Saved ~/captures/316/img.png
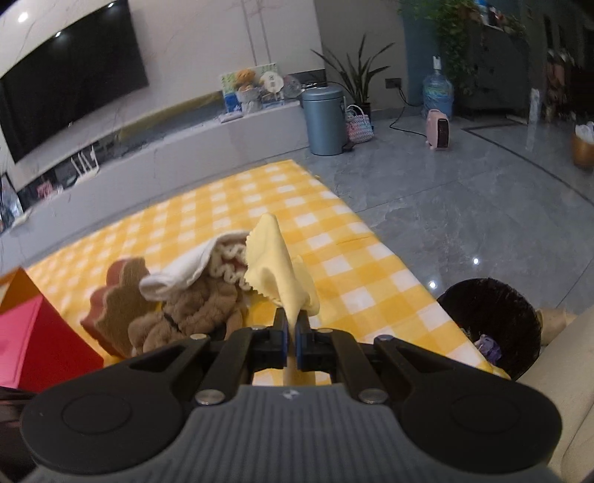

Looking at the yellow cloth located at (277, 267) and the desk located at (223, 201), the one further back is the desk.
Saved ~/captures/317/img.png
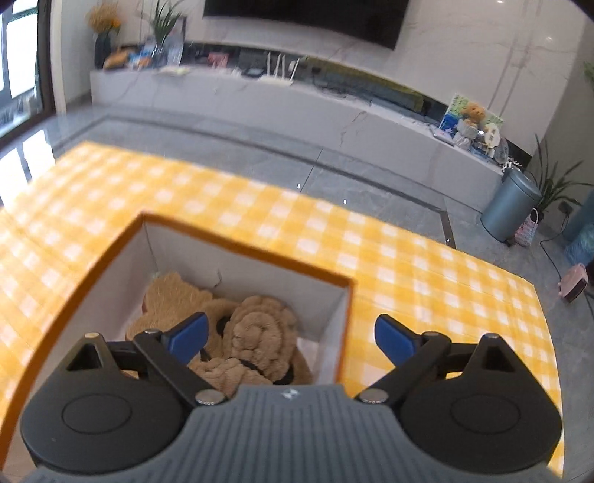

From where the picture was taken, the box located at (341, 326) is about 0.2 m away.
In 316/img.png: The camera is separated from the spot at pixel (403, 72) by 1.8 m.
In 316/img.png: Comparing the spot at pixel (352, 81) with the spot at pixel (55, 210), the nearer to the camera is the spot at pixel (55, 210).
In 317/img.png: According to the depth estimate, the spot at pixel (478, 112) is 1.2 m from the camera.
